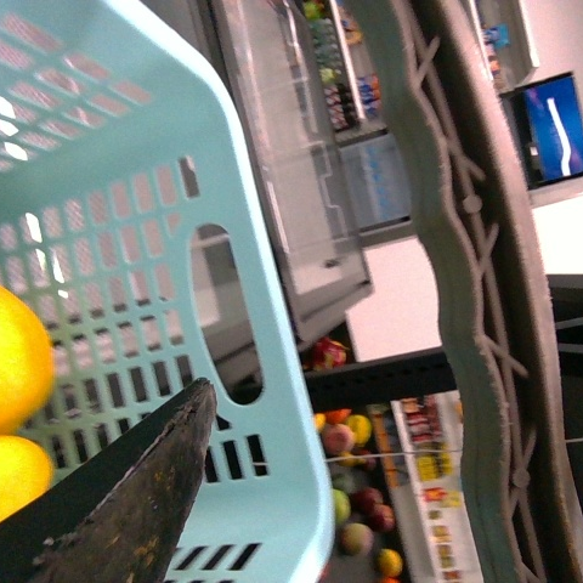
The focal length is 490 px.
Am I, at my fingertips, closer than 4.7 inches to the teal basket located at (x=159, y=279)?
no

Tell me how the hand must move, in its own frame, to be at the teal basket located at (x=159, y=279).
left: 5.1 inches; down: 2.5 inches; forward: 6.8 inches

